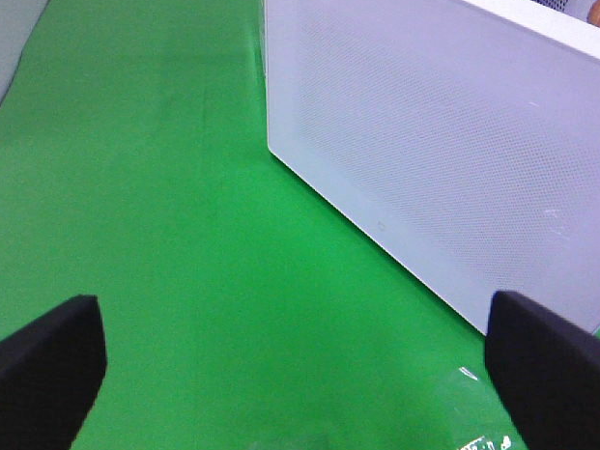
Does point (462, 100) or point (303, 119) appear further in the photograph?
point (303, 119)

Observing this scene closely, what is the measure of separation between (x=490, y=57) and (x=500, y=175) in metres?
0.074

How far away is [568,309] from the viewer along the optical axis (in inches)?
12.18

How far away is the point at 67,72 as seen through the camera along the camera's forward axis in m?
0.653

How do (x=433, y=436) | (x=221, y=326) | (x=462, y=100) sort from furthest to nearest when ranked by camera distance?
(x=221, y=326)
(x=433, y=436)
(x=462, y=100)

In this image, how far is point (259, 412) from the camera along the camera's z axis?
14.39 inches

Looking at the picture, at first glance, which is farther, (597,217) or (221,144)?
(221,144)

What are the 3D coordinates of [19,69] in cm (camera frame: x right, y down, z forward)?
(-38.8, -21.7, 65.7)

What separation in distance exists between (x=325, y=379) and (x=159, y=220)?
22.8 centimetres

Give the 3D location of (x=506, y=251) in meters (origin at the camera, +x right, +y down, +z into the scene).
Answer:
(0.140, 0.018, 0.327)

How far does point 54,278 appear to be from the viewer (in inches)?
17.22

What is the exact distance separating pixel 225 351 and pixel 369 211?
0.576 feet

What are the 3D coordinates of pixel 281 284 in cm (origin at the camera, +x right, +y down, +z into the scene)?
(-1.7, 5.4, 43.8)

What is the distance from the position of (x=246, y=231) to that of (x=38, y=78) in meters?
0.401

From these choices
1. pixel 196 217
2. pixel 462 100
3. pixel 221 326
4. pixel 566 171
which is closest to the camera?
pixel 566 171

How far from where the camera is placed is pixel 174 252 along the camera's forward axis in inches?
18.05

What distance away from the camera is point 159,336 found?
403 millimetres

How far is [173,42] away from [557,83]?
603 millimetres

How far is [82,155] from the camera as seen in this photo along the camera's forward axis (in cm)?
54.5

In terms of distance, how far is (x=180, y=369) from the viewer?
386 millimetres

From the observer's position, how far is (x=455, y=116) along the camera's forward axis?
0.301m

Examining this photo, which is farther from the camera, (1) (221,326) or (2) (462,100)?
(1) (221,326)

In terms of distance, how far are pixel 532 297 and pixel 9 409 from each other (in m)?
0.321
